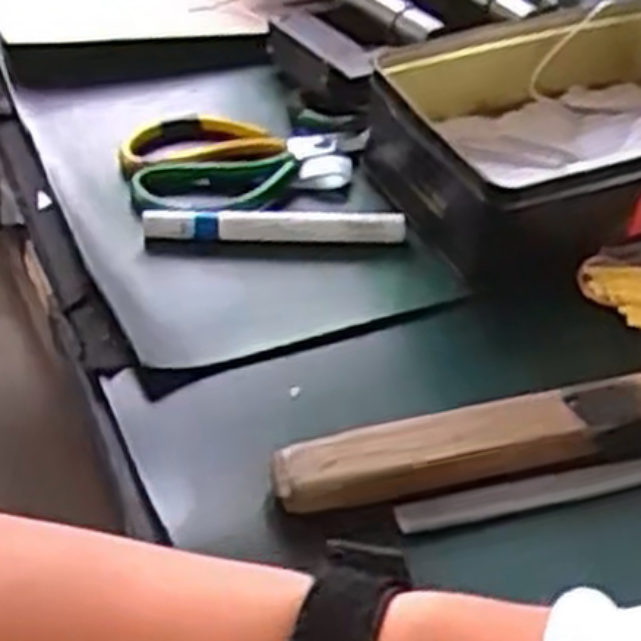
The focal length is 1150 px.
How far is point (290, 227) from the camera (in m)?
0.626
